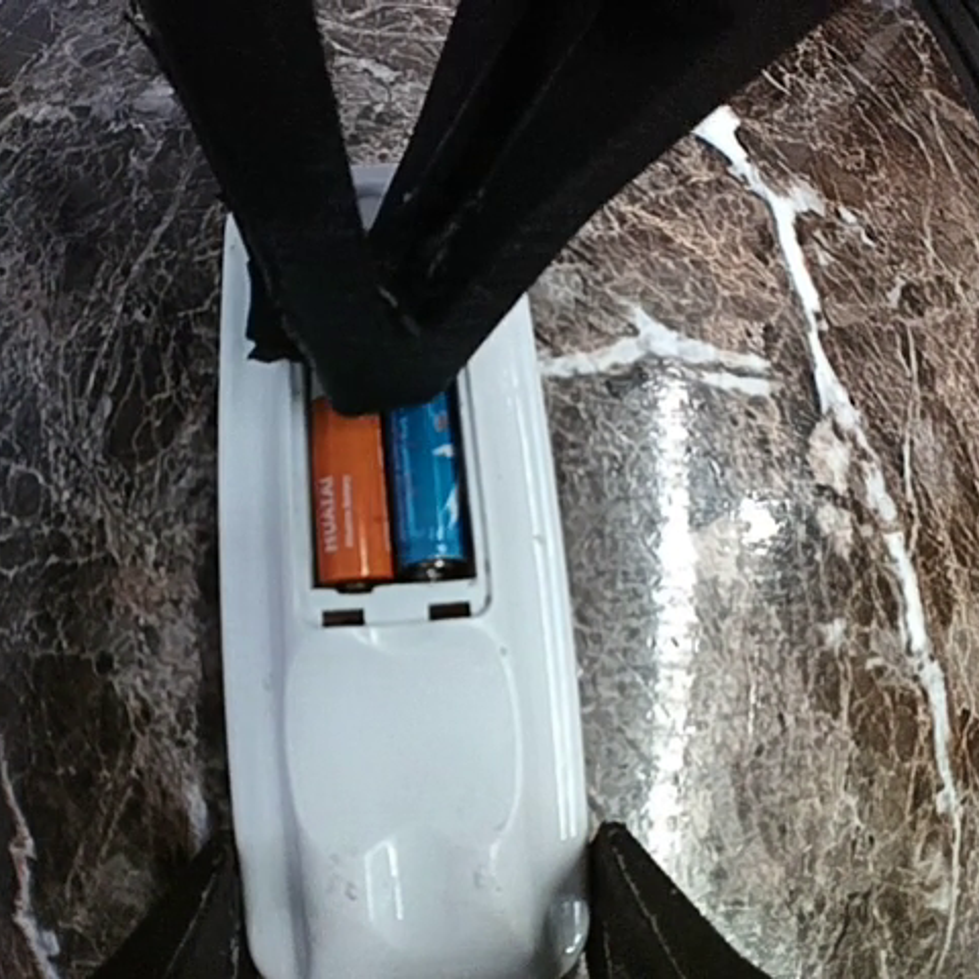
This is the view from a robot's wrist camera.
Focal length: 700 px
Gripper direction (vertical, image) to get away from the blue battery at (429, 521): down.
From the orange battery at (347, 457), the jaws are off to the right as seen in the photo.
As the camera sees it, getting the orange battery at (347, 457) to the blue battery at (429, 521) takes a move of 1 centimetre right, 1 centimetre down and 0 centimetres back.
